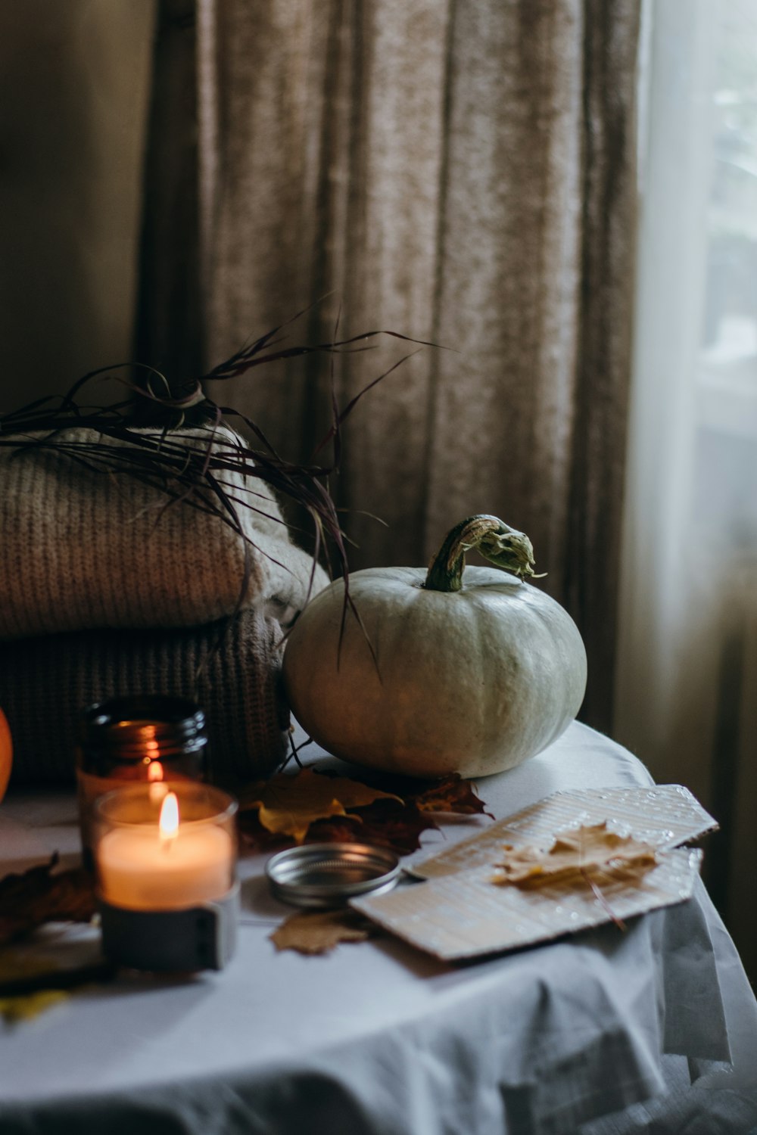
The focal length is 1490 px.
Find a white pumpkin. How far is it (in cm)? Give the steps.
Pixel: (438, 662)
Edges: (286, 687), (579, 639)
Apparent span = √((579 - 286)² + (687 - 639)²) = 297 px
True span ≈ 18.6 cm
Depth = focal length · true span / apparent span = 1490 · 18.6 / 297 = 93.3 cm
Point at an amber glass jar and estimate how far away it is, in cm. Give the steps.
Pixel: (138, 747)
Edges: (79, 783), (201, 710)
Apparent span = √((201 - 79)² + (783 - 710)²) = 142 px
True span ≈ 7.7 cm
Depth = focal length · true span / apparent span = 1490 · 7.7 / 142 = 80.8 cm
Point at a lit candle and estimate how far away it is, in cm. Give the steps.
Pixel: (165, 862)
Edges: (98, 869), (234, 855)
Apparent span = √((234 - 98)² + (869 - 855)²) = 137 px
True span ≈ 6.6 cm
Depth = focal length · true span / apparent span = 1490 · 6.6 / 137 = 71.8 cm
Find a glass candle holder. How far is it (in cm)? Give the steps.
Pixel: (167, 874)
Edges: (160, 783), (174, 969)
Apparent span = √((174 - 160)² + (969 - 783)²) = 187 px
True span ≈ 9.0 cm
Depth = focal length · true span / apparent span = 1490 · 9.0 / 187 = 71.7 cm
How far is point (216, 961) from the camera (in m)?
0.717
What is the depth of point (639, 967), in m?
0.772
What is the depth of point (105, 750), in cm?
80.3
